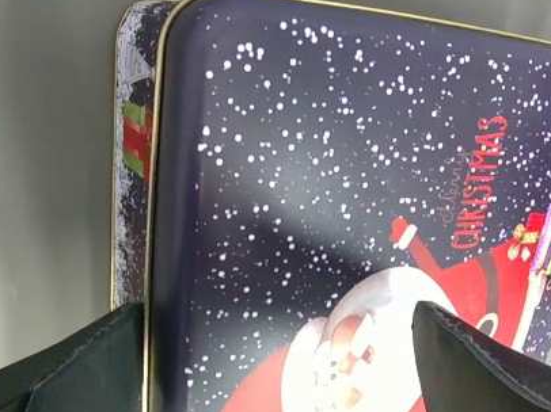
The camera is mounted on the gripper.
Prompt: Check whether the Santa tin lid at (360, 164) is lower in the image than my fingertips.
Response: no

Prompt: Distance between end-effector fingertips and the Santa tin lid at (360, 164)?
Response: 4.7 cm

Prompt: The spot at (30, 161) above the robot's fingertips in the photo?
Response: yes

